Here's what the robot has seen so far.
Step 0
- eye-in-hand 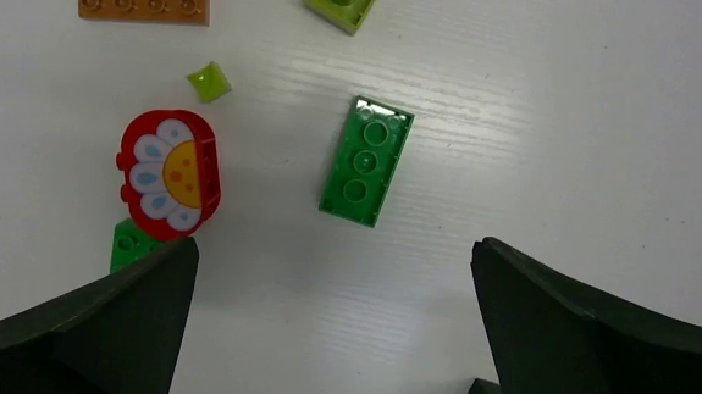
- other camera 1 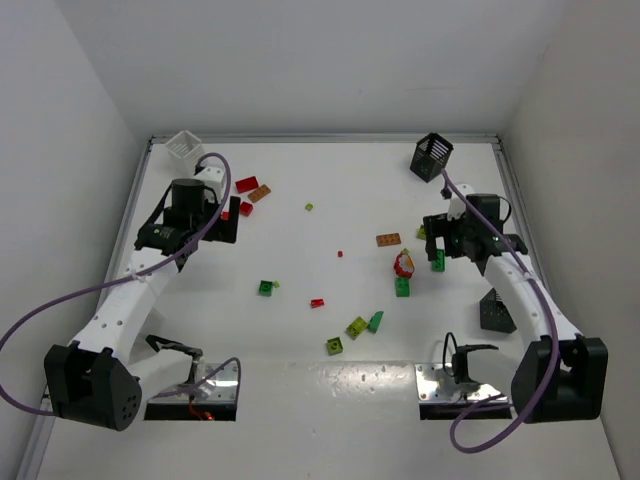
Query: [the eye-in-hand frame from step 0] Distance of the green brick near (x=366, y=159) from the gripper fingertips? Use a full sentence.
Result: Measured from the fingertips, the green brick near (x=366, y=159) is 0.114 m away.
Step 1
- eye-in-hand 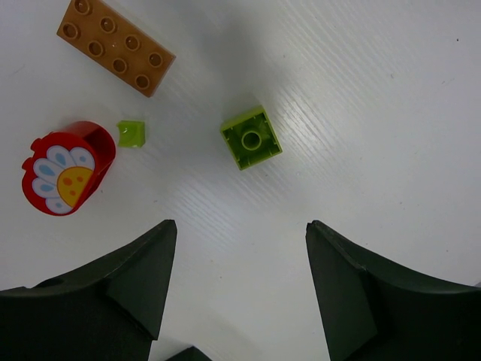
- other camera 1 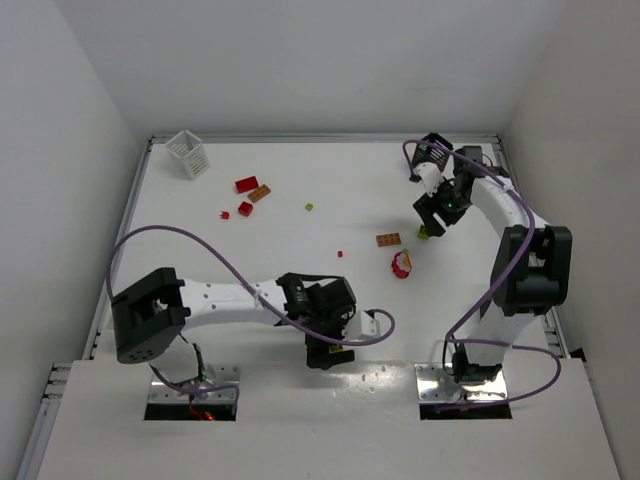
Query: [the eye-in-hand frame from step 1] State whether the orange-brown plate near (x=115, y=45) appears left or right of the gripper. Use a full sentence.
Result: Aligning the TCP with the orange-brown plate near (x=115, y=45) requires a shift to the left.
